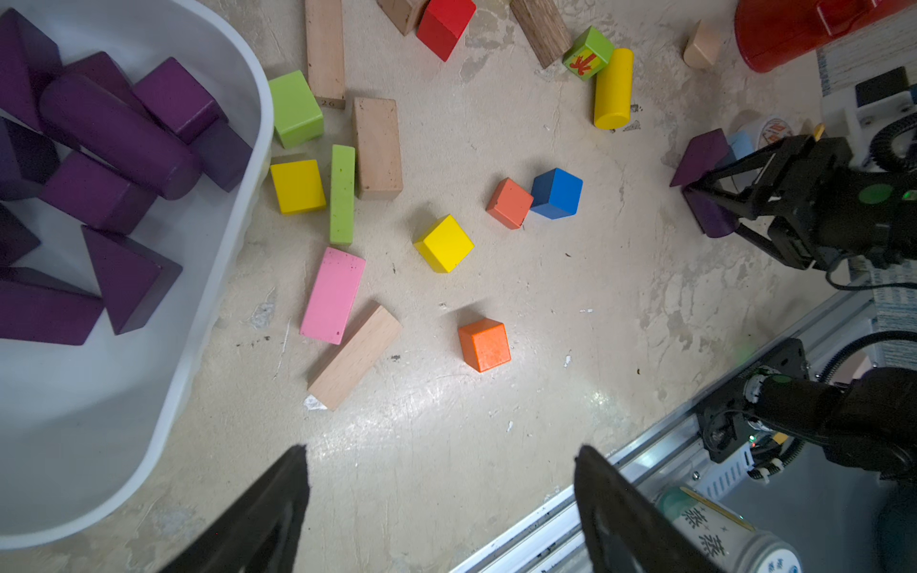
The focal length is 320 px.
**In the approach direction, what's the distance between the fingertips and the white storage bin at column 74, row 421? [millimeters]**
72

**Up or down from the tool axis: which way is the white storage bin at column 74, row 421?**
down

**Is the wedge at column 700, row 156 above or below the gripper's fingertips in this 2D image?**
above

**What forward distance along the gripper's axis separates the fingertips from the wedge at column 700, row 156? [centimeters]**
27.9

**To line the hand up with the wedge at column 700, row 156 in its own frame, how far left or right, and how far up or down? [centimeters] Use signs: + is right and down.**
(26.2, -4.4)

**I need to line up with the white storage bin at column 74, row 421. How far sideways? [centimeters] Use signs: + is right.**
-22.0

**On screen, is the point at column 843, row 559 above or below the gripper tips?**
below

